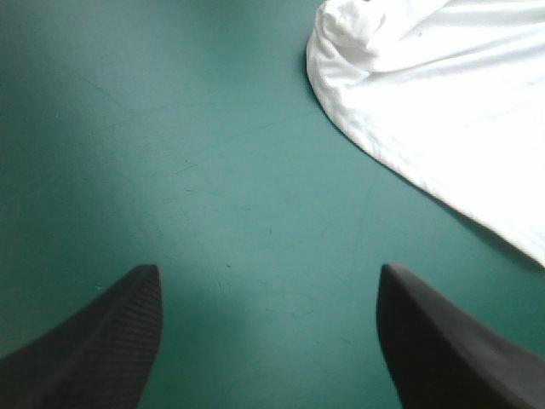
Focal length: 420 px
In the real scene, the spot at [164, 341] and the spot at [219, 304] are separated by 4.3 cm, point to point.
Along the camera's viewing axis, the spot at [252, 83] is 35.7 cm out.
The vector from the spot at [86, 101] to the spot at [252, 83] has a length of 13.3 cm.
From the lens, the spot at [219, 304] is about 30.2 cm away.
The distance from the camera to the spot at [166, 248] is 30.8 cm.
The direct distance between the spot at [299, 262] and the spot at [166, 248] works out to 9.9 cm.
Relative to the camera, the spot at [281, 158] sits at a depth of 34.1 cm.
